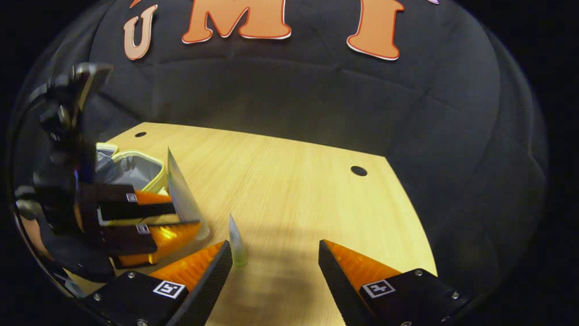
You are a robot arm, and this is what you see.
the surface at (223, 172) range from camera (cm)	46.6
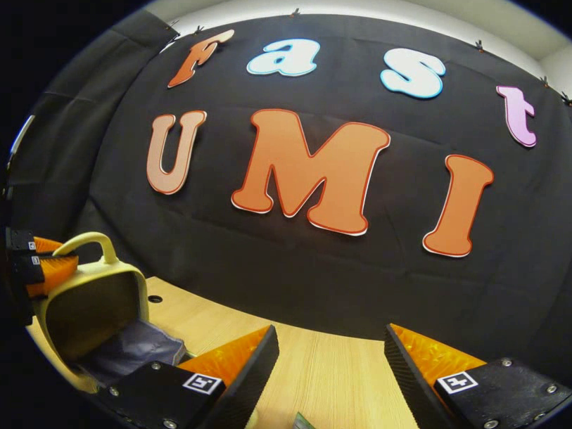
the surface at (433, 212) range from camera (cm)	51.0
